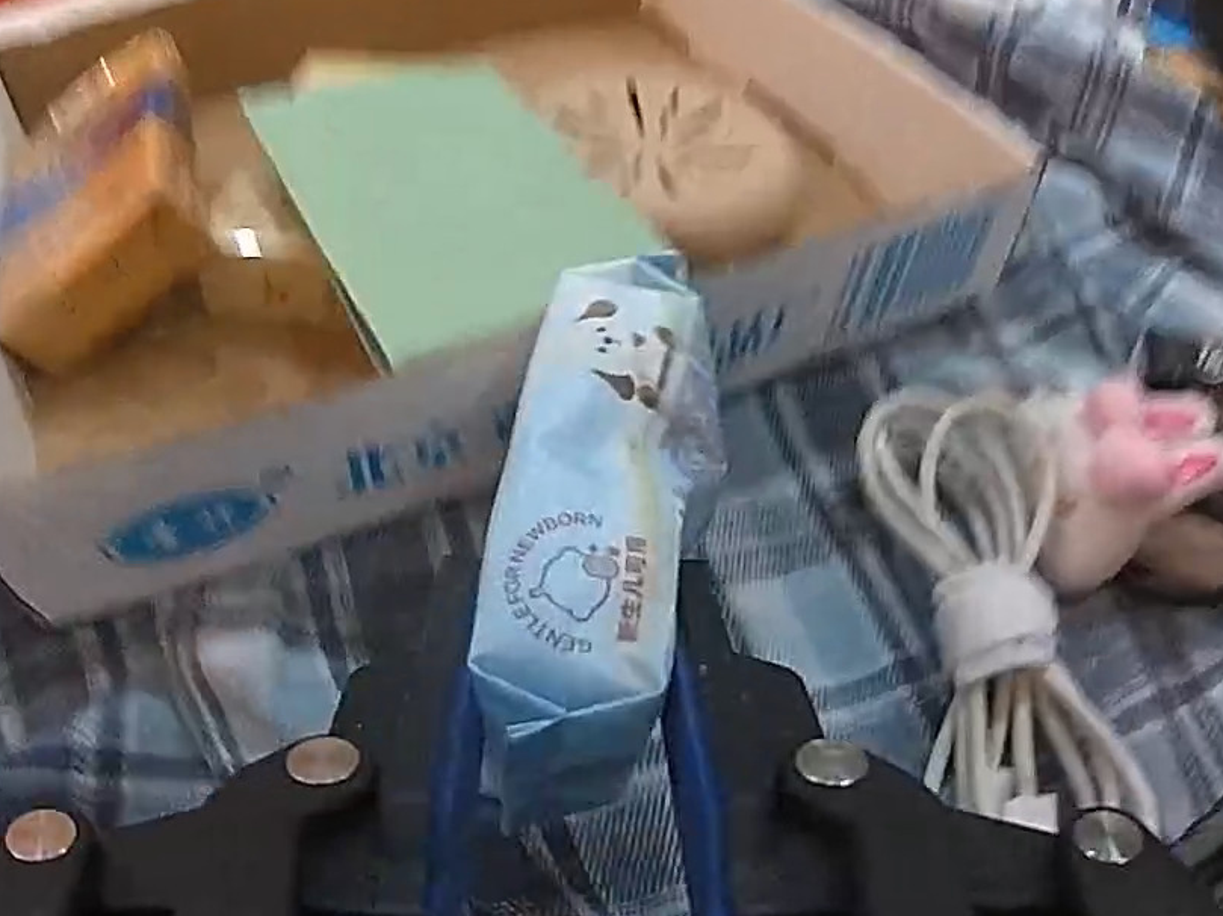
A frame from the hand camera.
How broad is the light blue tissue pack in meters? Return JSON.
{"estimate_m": 0.023}
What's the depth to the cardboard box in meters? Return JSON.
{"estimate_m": 0.135}
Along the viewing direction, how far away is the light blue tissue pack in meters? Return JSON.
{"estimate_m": 0.118}
